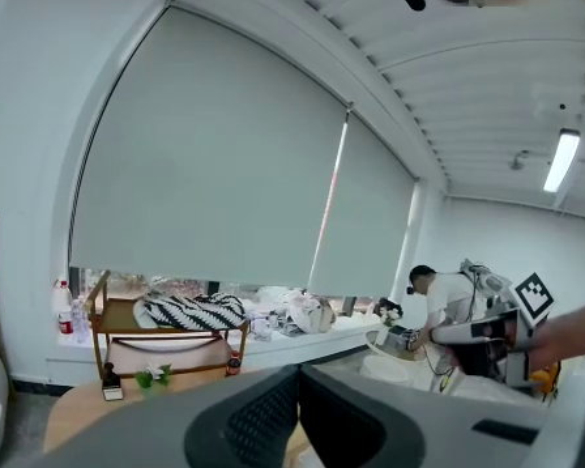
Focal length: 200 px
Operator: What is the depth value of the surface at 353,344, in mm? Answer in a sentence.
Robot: Looking through the camera, the surface at 353,344 is about 1919 mm away.
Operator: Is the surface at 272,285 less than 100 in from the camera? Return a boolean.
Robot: True
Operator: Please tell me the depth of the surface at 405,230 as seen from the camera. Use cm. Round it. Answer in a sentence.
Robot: The distance from the camera to the surface at 405,230 is 268 cm.
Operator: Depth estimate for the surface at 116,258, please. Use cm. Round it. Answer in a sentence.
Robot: Looking through the camera, the surface at 116,258 is about 88 cm away.
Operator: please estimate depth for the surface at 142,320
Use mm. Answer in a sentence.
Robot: The surface at 142,320 has a depth from the camera of 644 mm.
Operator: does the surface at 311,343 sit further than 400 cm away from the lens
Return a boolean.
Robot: False
